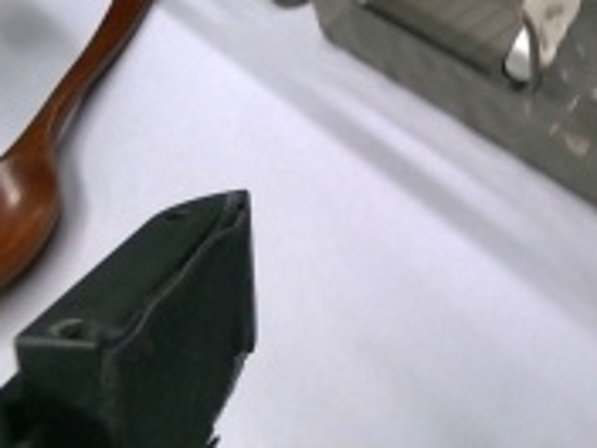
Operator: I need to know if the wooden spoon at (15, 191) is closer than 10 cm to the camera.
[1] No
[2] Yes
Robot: 1
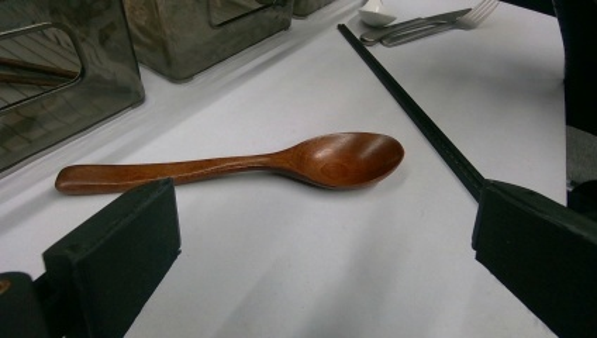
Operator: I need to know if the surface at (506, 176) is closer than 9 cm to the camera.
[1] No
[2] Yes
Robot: 1
